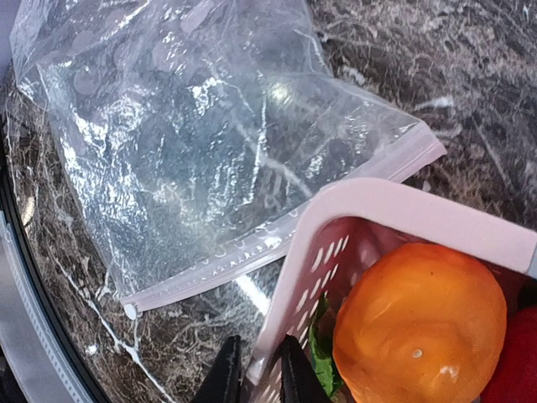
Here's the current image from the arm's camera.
Q1. Would turning the camera right swing it away from or toward the pink basket at x=419, y=210?
A1. toward

Q2. Would someone who claims the pink basket at x=419, y=210 lies left of the image centre be mistaken?
A2. yes

